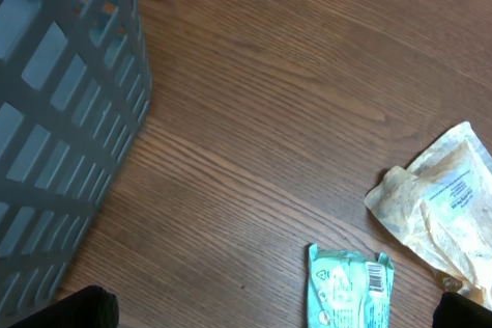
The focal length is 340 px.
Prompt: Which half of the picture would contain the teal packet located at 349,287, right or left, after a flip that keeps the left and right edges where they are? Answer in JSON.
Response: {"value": "right"}

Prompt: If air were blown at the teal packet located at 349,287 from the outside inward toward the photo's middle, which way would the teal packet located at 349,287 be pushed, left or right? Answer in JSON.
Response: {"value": "left"}

